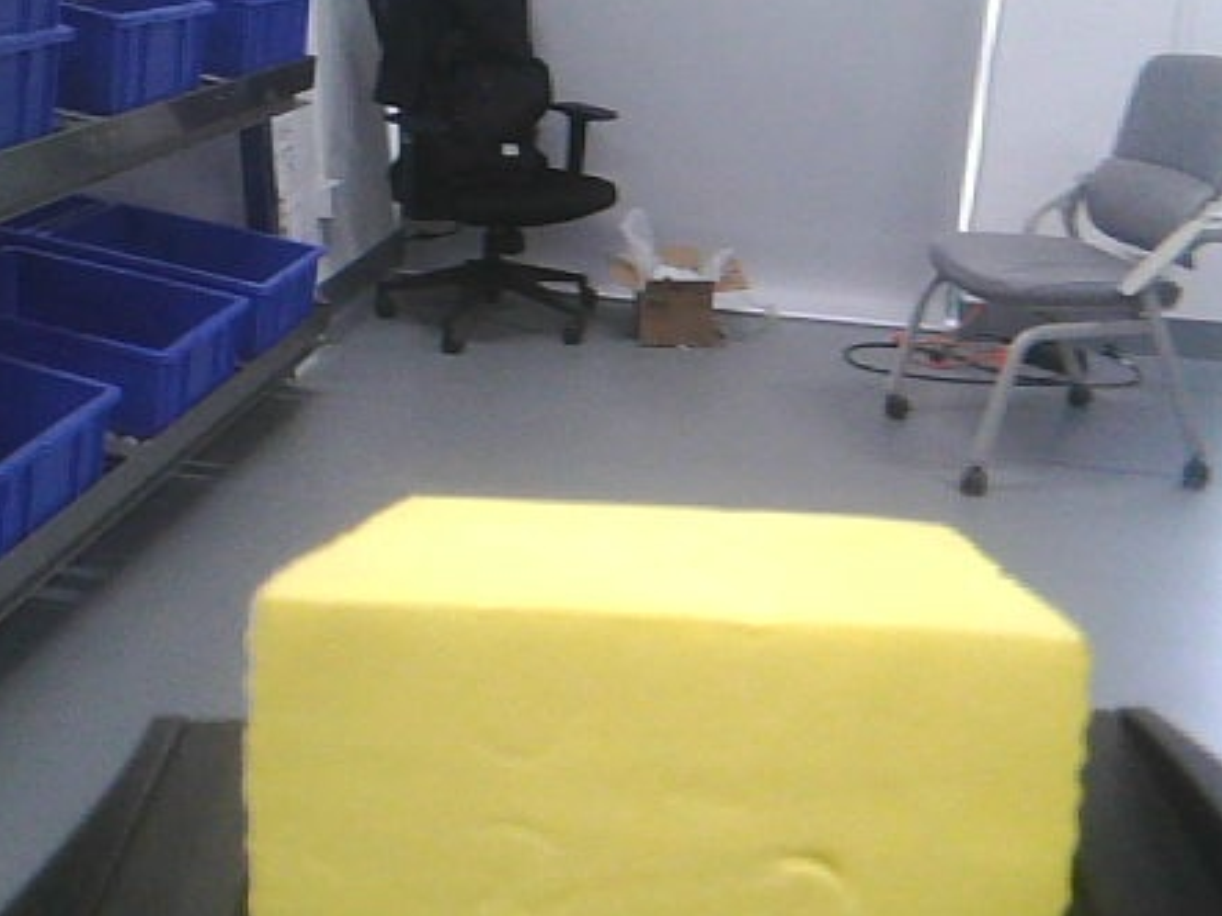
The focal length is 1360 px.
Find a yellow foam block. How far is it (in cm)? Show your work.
Position in the image: (668, 842)
Endpoints: (249, 819), (1077, 819)
Size in the image = 1077 - 249 = 828 px
Physical size: about 5.2 cm
Depth = focal length * physical size / size in the image = 1360 * 5.2 / 828 = 8.5 cm
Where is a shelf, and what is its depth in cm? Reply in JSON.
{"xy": [78, 150], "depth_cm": 200.7}
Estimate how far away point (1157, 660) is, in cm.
222.4
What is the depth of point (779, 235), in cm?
386.5
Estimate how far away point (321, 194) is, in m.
3.447
